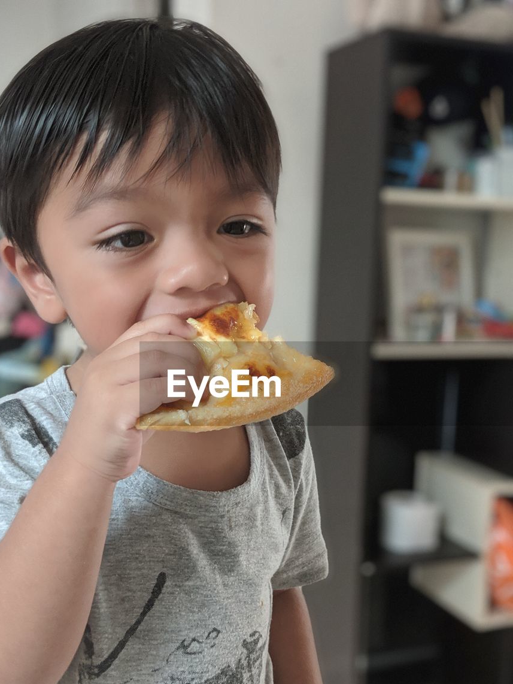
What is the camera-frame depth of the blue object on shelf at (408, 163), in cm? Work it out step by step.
Edges: (414, 141), (413, 187)
True size across the view: about 7.5 cm
Apparent size = sqrt((414 - 413)^2 + (187 - 141)^2) = 46 px
Focal length: about 690 px
Depth = focal length * true size / apparent size = 690 * 7.5 / 46 = 112.5 cm
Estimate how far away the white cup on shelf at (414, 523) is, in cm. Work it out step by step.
Edges: (410, 491), (410, 554)
True size across the view: about 10.9 cm
Apparent size = 554 - 491 = 63 px
Depth = focal length * true size / apparent size = 690 * 10.9 / 63 = 119.4 cm
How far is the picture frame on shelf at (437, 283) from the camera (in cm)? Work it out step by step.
Edges: (425, 229), (425, 340)
True size across the view: about 18.6 cm
Apparent size = 340 - 229 = 111 px
Depth = focal length * true size / apparent size = 690 * 18.6 / 111 = 115.6 cm
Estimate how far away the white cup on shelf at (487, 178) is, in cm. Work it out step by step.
Edges: (485, 154), (486, 197)
True size across the view: about 7.1 cm
Apparent size = sqrt((486 - 485)^2 + (197 - 154)^2) = 43 px
Depth = focal length * true size / apparent size = 690 * 7.1 / 43 = 113.9 cm
